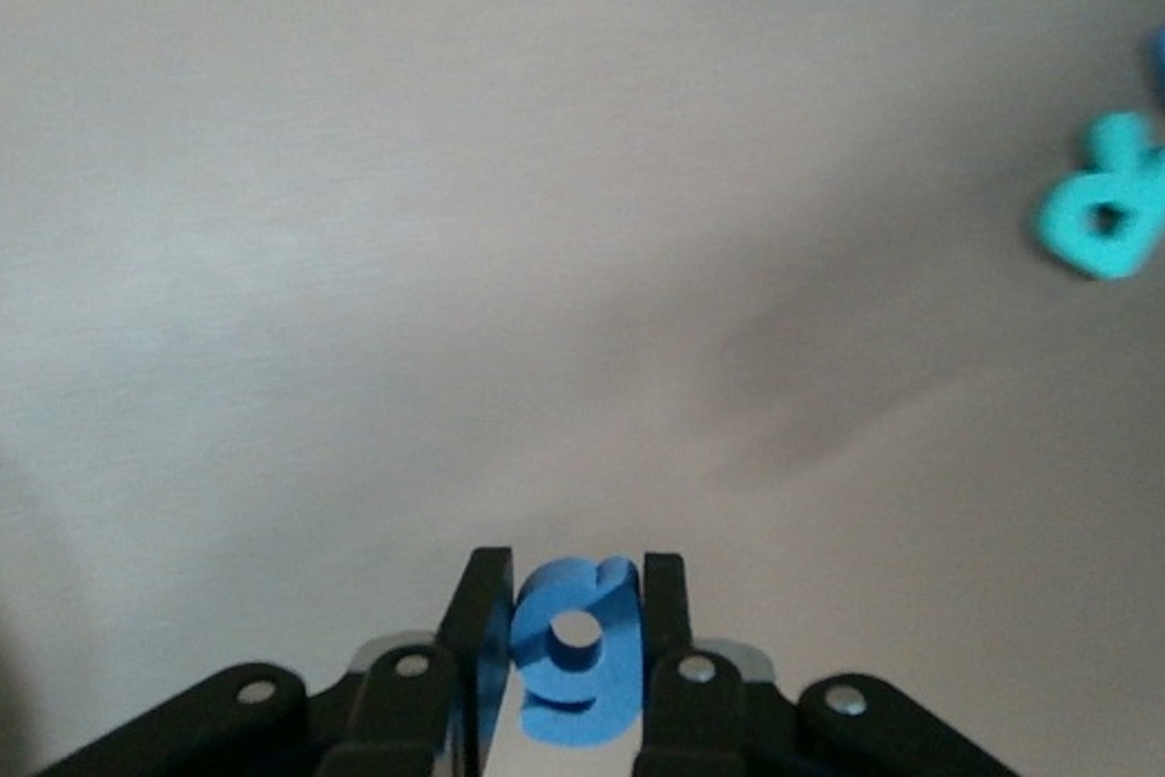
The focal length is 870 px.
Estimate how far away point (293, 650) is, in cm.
24.5
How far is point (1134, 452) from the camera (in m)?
0.223
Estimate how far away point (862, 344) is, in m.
0.219
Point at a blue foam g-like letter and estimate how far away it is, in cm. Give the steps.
Pixel: (581, 686)
Edge pixels: (573, 558), (581, 746)
Span in the image = sqrt((581 - 573)^2 + (746 - 558)^2) = 188 px
Actual span: about 3.2 cm
Distance = focal length * actual span / span in the image = 870 * 3.2 / 188 = 14.8 cm
